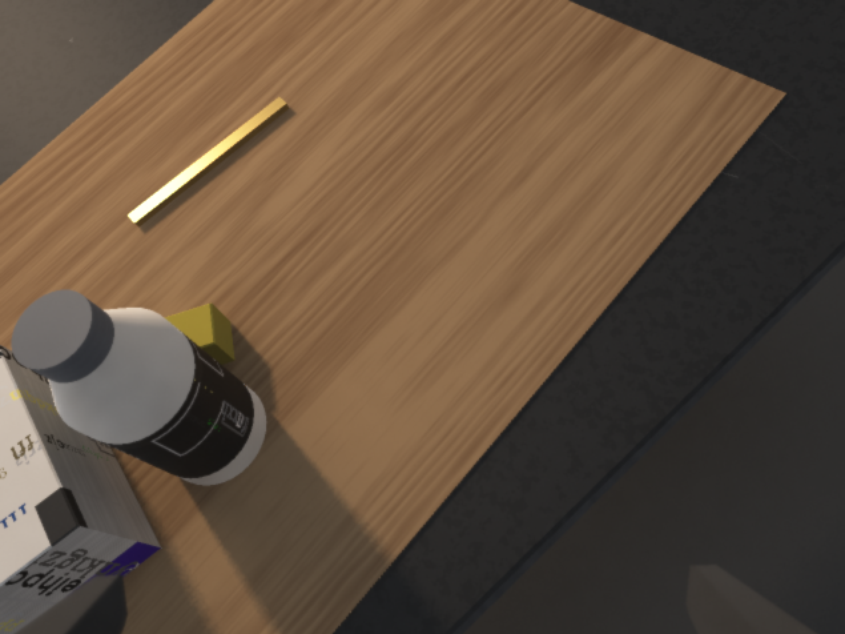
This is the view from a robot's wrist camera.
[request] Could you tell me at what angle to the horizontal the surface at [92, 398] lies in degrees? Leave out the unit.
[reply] 61
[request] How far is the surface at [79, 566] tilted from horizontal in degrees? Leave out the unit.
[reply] 90
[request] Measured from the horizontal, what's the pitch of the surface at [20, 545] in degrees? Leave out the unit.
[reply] 0
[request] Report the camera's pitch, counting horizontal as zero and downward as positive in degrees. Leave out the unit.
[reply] 62
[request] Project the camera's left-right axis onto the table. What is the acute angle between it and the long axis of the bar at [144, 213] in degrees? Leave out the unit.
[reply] 41
